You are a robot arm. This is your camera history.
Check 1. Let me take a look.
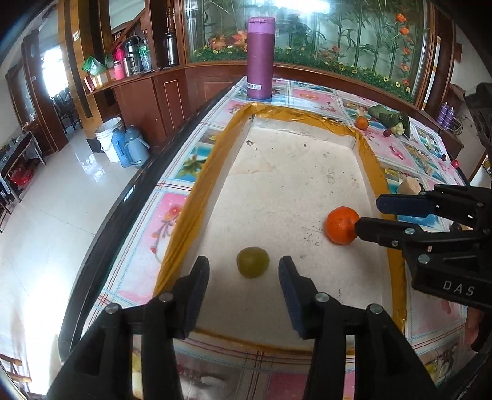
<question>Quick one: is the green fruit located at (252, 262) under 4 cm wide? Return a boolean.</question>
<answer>true</answer>
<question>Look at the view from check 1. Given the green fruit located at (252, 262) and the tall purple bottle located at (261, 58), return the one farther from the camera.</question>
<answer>the tall purple bottle</answer>
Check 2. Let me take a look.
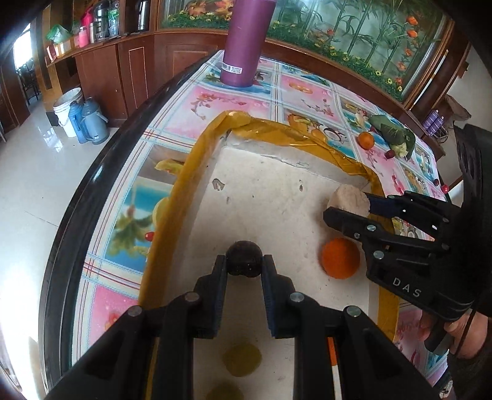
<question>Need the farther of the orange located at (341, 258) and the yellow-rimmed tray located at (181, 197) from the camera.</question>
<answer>the orange</answer>
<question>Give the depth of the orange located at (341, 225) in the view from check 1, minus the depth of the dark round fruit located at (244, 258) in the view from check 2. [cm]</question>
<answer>3.3 cm</answer>
